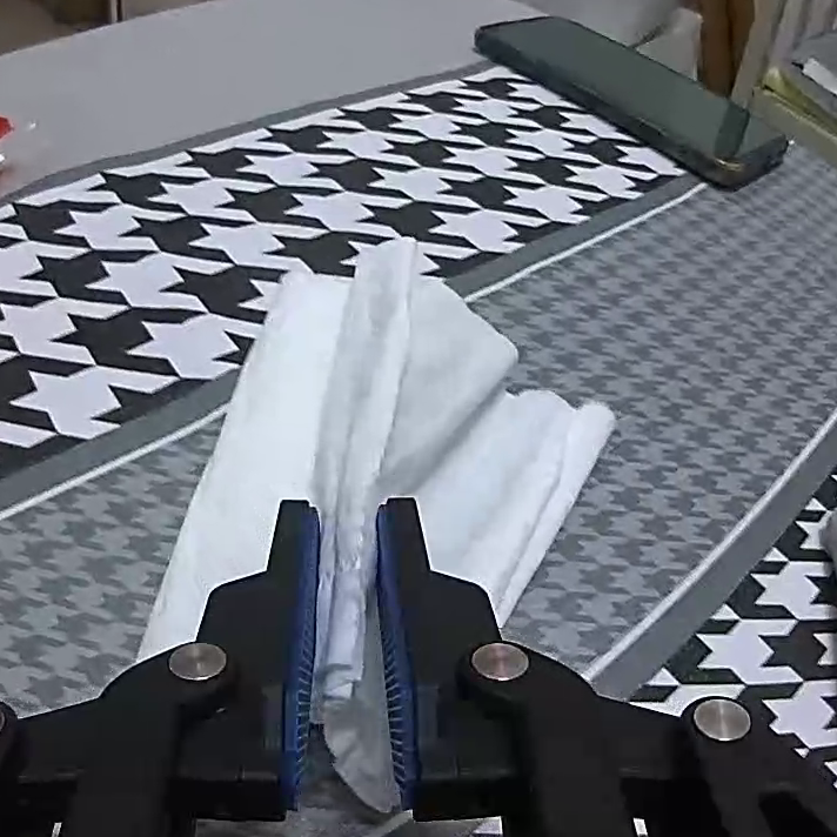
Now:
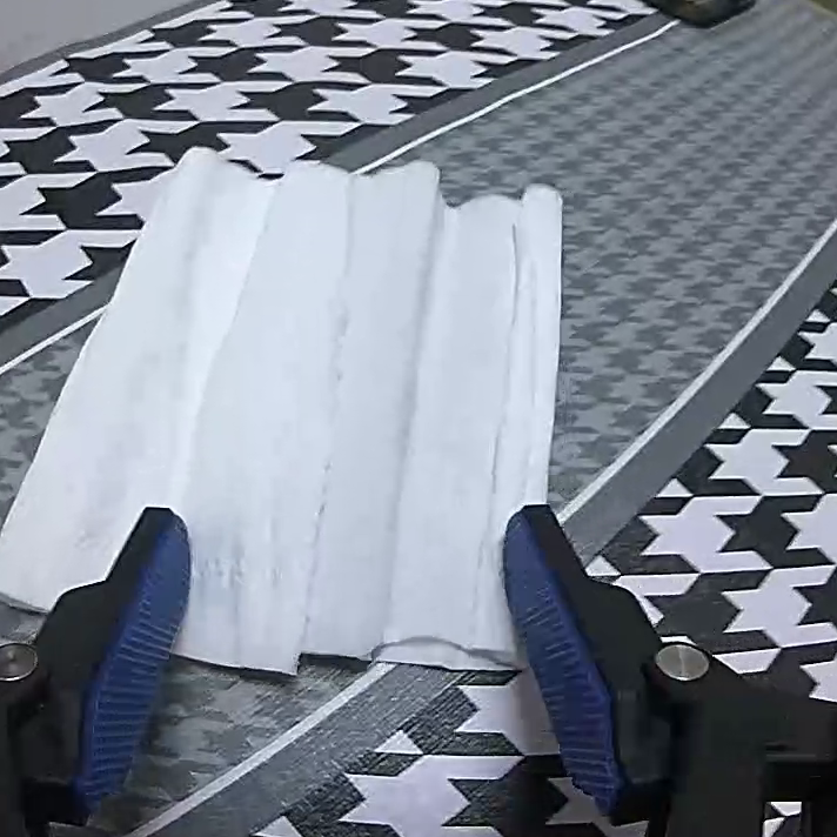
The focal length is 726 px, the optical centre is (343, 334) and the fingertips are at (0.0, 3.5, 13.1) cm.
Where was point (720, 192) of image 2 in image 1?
[733, 375]
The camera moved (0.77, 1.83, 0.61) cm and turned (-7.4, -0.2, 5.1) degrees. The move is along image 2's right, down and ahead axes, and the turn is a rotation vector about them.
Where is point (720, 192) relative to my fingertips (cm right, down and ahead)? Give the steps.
Same point in image 1: (733, 375)
Lens distortion: too large to triangulate
Depth ≈ 19.1 cm
Right of the camera ≈ 11.1 cm
Down from the camera ≈ -4.2 cm
From the fingertips = (right, down, depth) - fingertips = (11.1, -4.2, 19.1) - (0.0, 3.5, 13.1) = (11.1, -7.7, 6.0) cm
Between the fingers? no
